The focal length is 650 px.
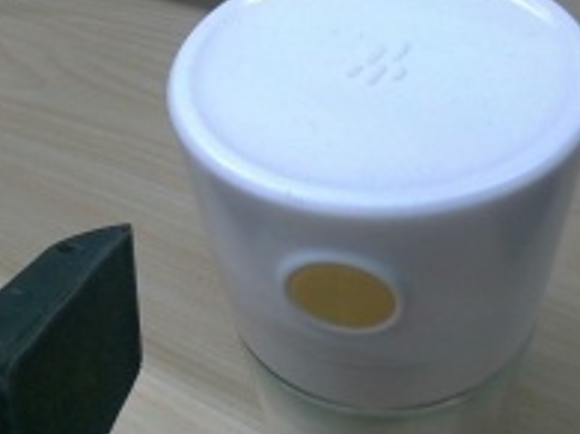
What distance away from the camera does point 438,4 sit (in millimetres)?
96

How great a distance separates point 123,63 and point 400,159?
266 mm

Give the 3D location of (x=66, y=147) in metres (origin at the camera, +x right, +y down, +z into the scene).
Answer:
(-0.094, -0.030, 0.278)

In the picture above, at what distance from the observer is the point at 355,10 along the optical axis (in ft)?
0.320

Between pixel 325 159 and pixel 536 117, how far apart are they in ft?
0.088

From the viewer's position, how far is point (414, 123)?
0.080 metres

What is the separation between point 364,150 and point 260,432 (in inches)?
5.07

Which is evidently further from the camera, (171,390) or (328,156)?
(171,390)

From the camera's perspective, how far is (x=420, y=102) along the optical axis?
8.2 cm

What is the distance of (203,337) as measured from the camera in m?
0.207

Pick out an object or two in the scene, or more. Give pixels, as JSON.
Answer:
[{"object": "white-lidded jar", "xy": [385, 218]}]

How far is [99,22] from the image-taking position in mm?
346

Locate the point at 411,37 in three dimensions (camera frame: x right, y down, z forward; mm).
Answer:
(17, -26, 91)

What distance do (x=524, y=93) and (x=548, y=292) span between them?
0.467 ft

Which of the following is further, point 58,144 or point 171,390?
point 58,144

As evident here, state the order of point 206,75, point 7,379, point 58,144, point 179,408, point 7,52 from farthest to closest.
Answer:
point 7,52
point 58,144
point 179,408
point 206,75
point 7,379

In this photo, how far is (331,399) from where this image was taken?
0.107 metres

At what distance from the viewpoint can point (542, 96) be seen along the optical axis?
8.0 centimetres
